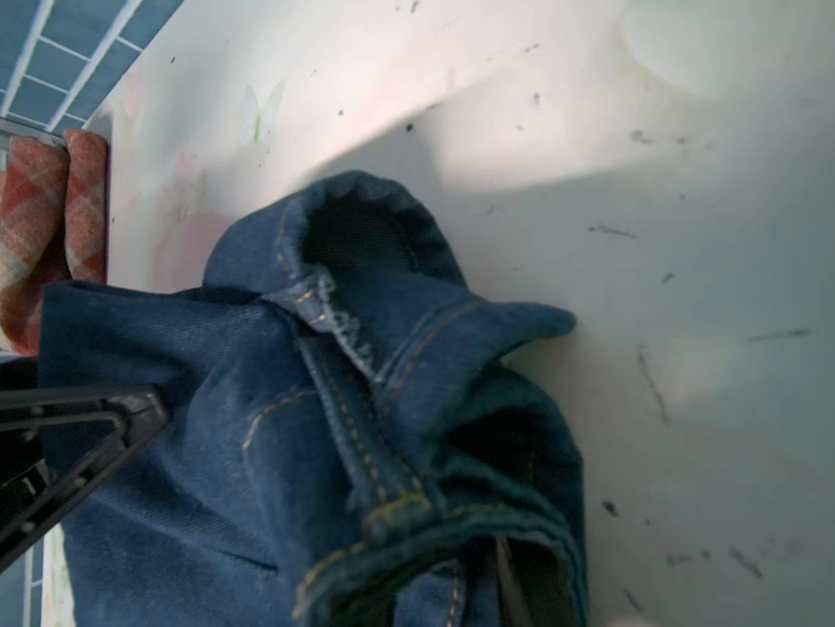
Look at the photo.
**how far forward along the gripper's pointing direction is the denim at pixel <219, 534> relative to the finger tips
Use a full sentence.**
Along the gripper's pointing direction, the denim at pixel <219, 534> lies ahead of the fingertips by 27 mm.

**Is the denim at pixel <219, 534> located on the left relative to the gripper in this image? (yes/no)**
yes

